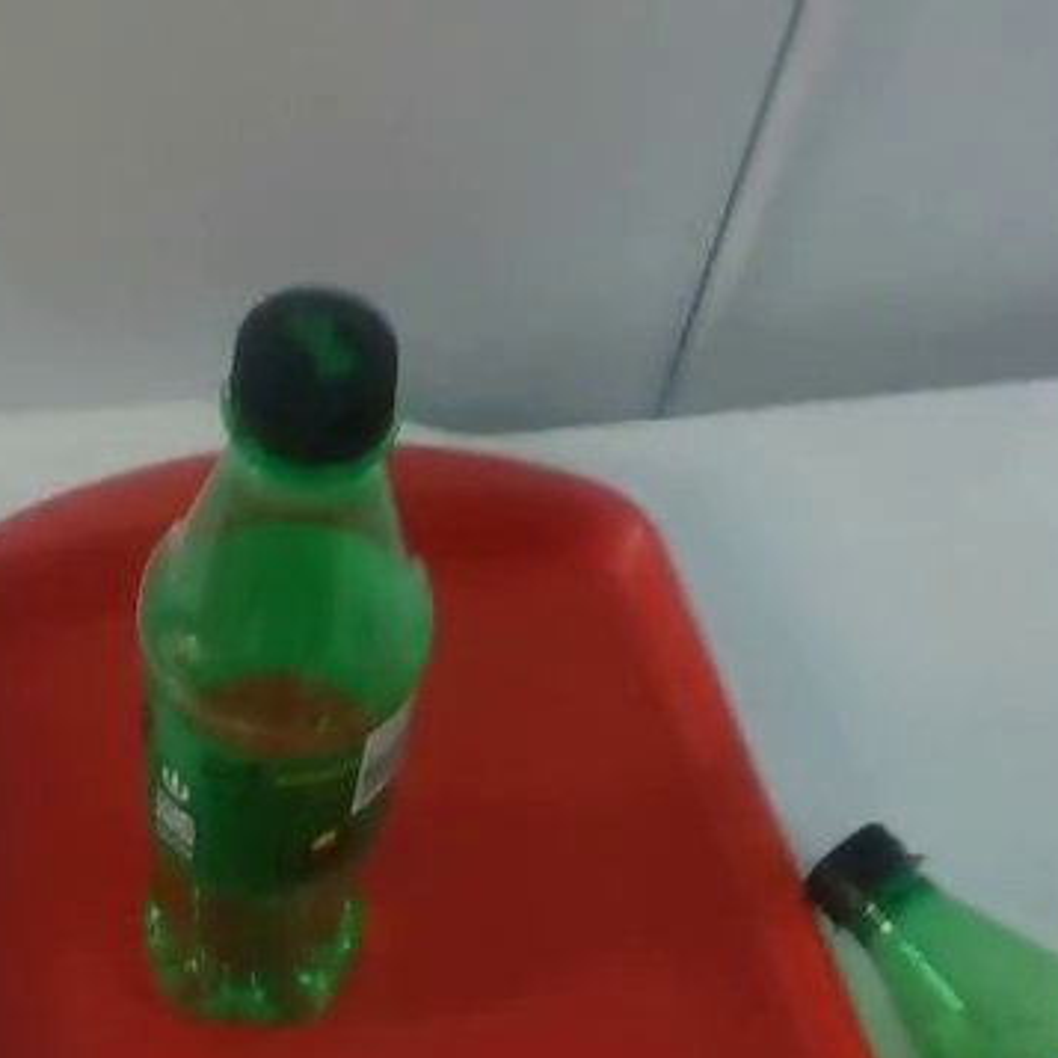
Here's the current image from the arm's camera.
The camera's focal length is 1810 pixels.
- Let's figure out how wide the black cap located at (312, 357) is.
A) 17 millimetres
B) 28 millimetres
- B) 28 millimetres
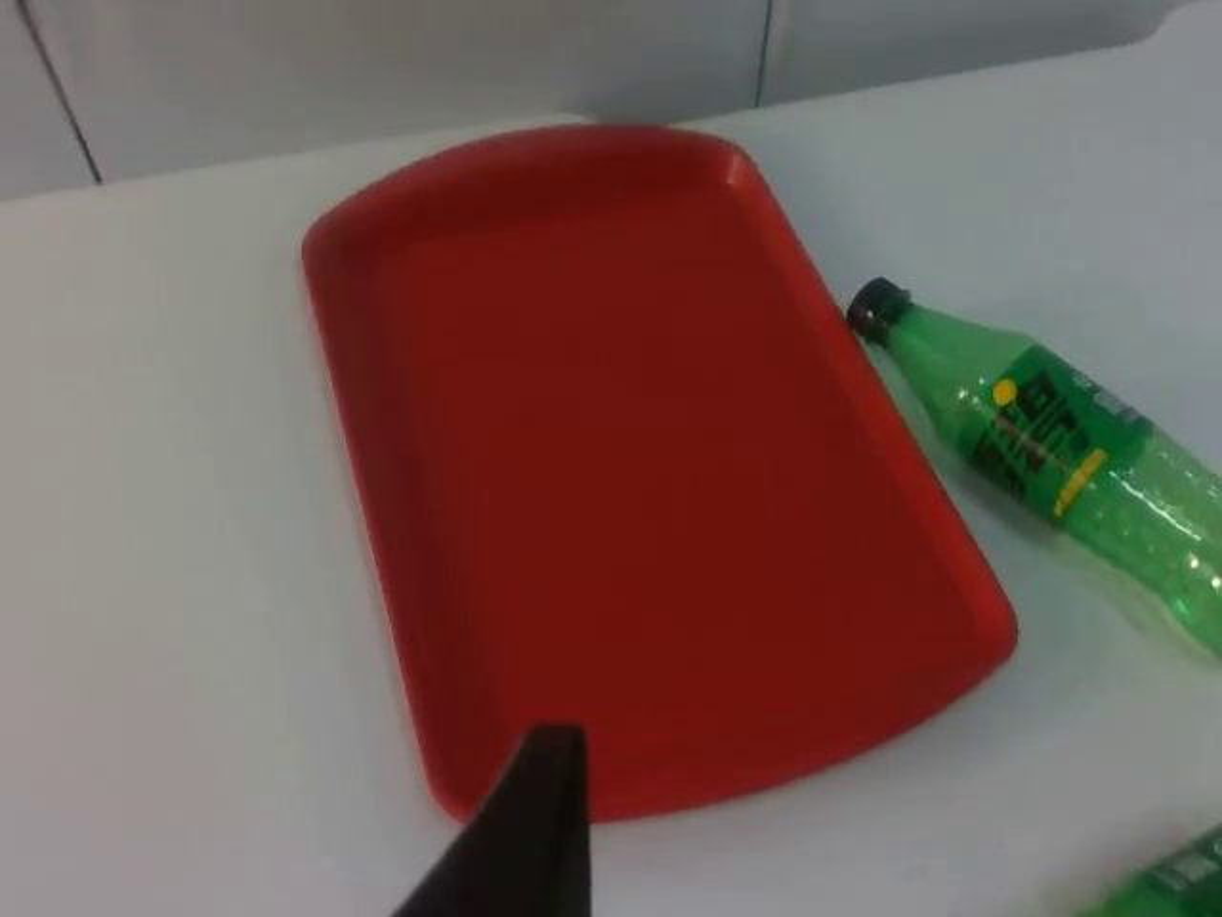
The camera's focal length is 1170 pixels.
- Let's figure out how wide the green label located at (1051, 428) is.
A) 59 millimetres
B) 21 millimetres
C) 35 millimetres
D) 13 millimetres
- A) 59 millimetres
